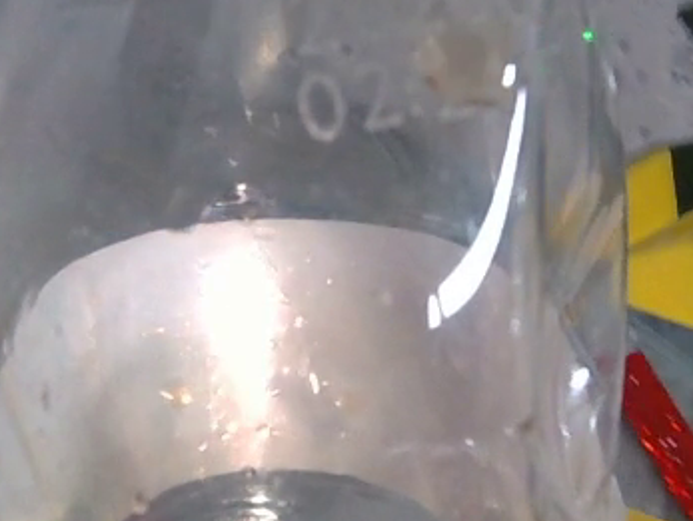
Query: how about pixel (680,416), is it farther than 900 millimetres from the camera
[A] Yes [B] No
Result: B
Query: What's the distance to pixel (658,472) from the camera position?
[A] 680 millimetres [B] 432 millimetres [C] 274 millimetres
Result: A
Query: i need the depth for pixel (612,108)
[A] 347 millimetres [B] 514 millimetres [C] 234 millimetres [D] 762 millimetres
Result: D
Query: How far into the scene is pixel (688,308), counting from the camera?
[A] 558 millimetres [B] 261 millimetres
Result: B
Query: Please tell me the depth of pixel (640,376) as seen from the camera.
[A] 701 millimetres [B] 198 millimetres [C] 373 millimetres [D] 1317 millimetres
Result: A
